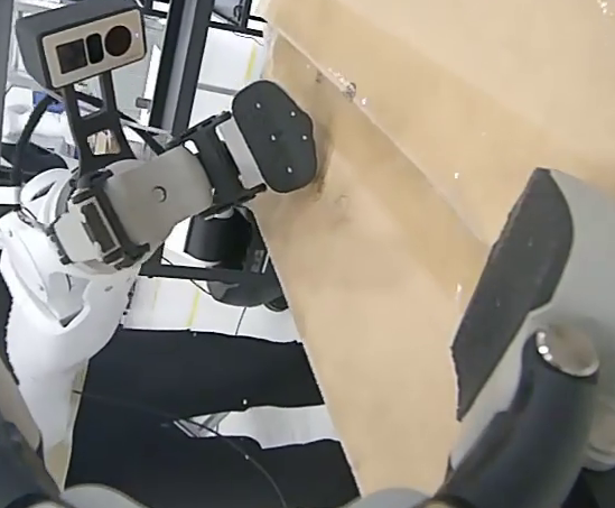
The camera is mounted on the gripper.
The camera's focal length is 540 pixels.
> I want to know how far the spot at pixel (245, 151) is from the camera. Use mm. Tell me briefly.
About 280 millimeters.
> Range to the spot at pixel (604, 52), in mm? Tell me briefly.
Maybe 119 millimeters.
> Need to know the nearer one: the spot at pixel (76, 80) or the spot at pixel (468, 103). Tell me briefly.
The nearer one is the spot at pixel (468, 103).
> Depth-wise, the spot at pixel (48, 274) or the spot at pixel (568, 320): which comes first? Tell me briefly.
Going with the spot at pixel (568, 320).
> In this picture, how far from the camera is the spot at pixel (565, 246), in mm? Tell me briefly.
The depth is 80 millimeters.
